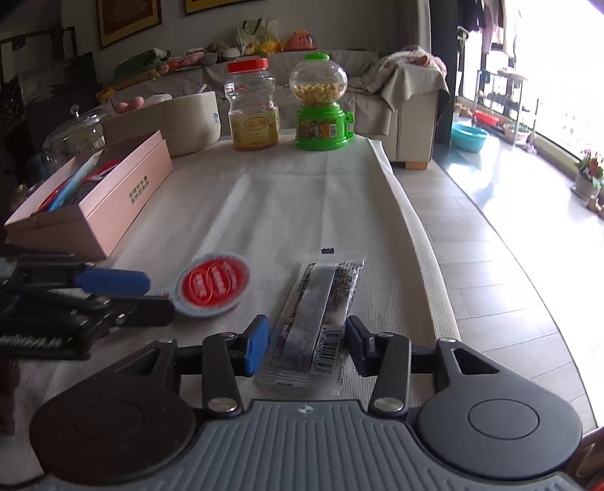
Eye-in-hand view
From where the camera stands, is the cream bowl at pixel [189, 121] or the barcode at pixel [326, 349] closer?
barcode
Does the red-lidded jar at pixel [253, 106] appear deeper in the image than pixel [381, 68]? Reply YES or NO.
NO.
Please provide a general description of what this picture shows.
A black gripper with blue-tipped fingers is positioned around a clear packaged item on a cloth-covered table, which also holds a round red-and-white object, a pink box and containers, with a sofa and a bright floor area beyond.
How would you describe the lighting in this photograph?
Bright daylight enters from the right and overexposes that side, while the left side of the room is comparatively dim.
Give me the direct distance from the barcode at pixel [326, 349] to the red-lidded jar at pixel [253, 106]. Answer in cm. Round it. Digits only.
38
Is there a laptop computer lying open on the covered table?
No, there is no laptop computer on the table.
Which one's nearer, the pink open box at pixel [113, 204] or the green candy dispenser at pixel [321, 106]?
pink open box
